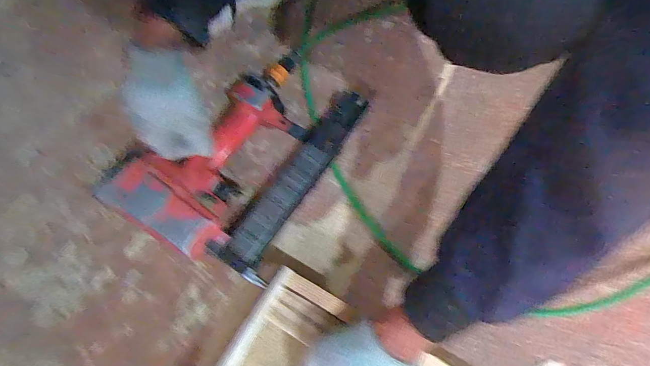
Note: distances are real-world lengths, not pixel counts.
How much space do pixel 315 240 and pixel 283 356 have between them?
0.147 metres

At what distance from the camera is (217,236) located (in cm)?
40.5

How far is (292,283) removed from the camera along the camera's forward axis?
0.382m

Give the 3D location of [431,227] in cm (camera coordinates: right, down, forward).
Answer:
(14.6, 6.1, 44.1)

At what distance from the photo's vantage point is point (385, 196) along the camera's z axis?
0.465 metres

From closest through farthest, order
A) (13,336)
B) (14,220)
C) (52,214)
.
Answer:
(13,336)
(14,220)
(52,214)

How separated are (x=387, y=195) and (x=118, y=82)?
1.892ft

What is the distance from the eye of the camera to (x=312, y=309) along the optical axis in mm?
383

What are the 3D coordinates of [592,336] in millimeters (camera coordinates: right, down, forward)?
(320, 184, 384)

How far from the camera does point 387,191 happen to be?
1.534 feet

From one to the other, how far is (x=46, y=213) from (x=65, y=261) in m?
0.137

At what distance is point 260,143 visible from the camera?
0.497 m

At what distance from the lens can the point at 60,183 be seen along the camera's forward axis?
1.699 feet

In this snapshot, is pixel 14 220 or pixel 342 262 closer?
pixel 342 262

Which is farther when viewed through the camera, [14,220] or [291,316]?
[14,220]

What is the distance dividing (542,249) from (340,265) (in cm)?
25.7

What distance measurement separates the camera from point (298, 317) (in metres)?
0.376

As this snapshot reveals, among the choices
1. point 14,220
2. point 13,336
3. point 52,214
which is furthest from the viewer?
point 52,214

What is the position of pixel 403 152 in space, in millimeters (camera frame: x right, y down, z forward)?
(118, -45, 483)

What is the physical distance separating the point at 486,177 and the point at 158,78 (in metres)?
0.396

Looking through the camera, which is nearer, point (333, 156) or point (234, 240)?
point (234, 240)

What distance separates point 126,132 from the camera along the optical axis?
665 millimetres

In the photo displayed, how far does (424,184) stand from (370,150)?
92mm
